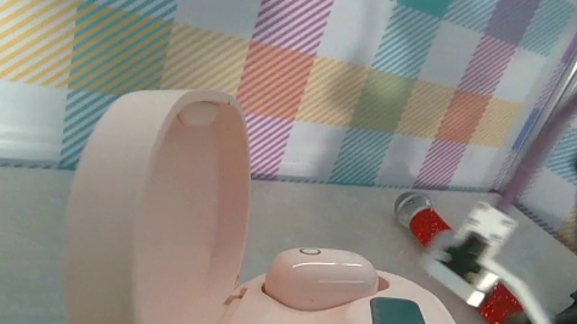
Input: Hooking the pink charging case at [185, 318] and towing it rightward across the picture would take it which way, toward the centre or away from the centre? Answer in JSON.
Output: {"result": "toward the centre"}
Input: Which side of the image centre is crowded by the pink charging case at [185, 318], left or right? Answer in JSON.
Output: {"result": "left"}
